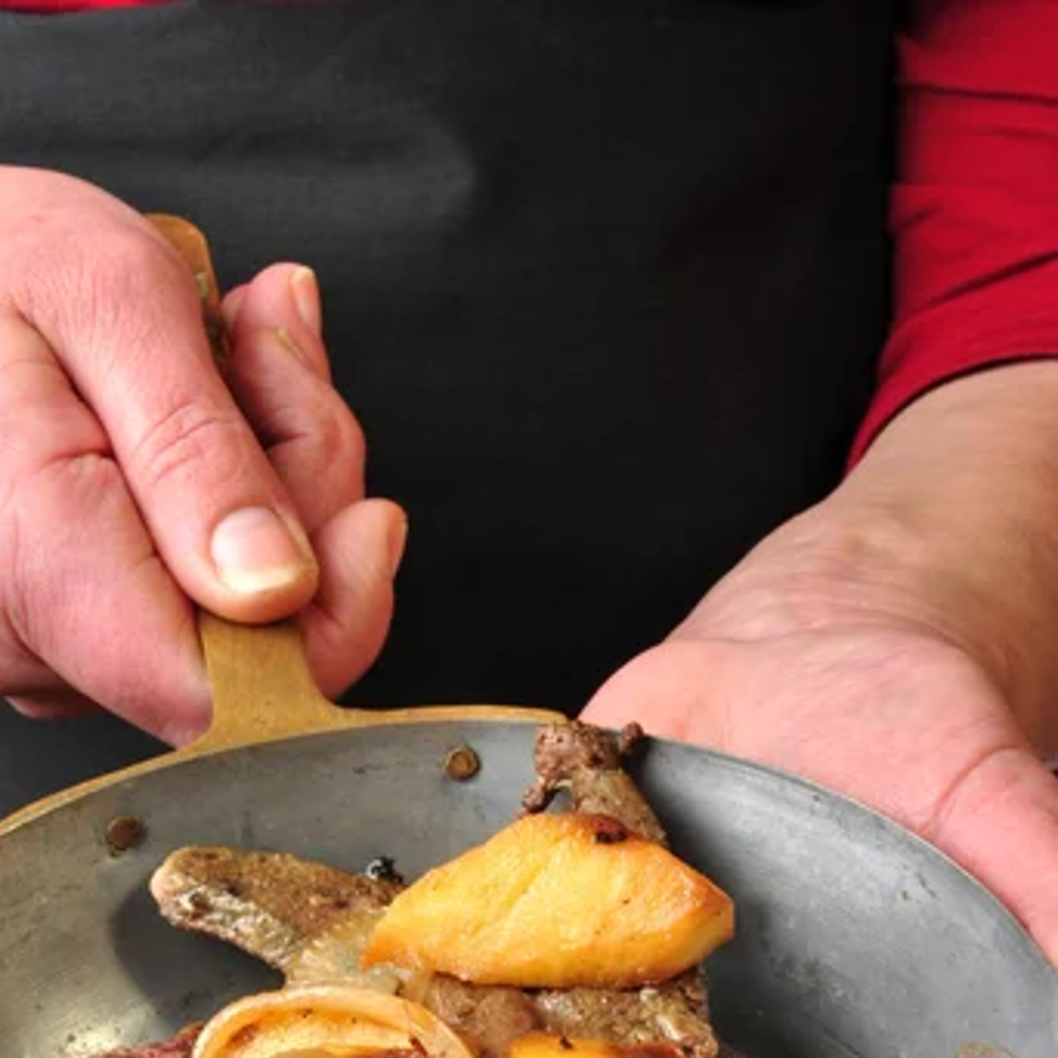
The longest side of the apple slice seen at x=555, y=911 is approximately 6.4 cm.
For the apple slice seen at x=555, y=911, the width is 3.1 cm.
